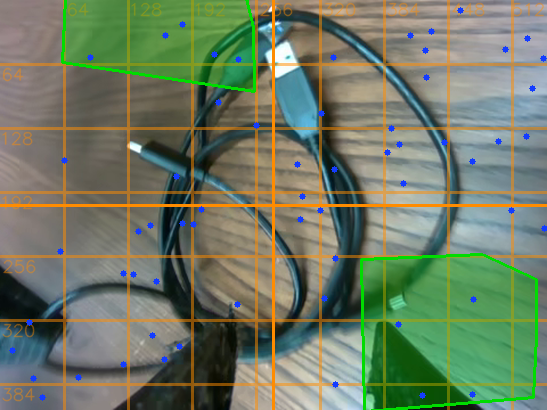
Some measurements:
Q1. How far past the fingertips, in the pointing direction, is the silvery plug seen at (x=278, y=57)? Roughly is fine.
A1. Around 0.10 m

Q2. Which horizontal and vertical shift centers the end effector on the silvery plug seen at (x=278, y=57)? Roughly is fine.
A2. Left by 0.01 m; up by 0.06 m

